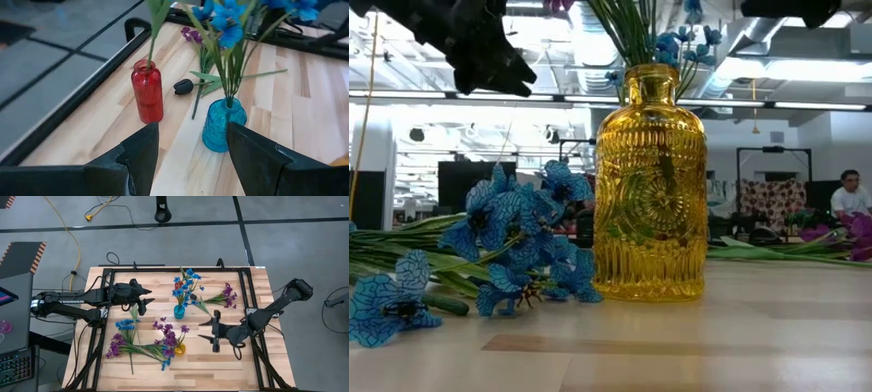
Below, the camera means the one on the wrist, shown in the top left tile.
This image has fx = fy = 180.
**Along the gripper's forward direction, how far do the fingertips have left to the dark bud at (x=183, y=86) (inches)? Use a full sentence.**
The remaining forward travel before the fingers are even with the dark bud at (x=183, y=86) is 11.7 in.

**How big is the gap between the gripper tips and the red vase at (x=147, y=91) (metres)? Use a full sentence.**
The Euclidean distance from the gripper fingertips to the red vase at (x=147, y=91) is 0.202 m.

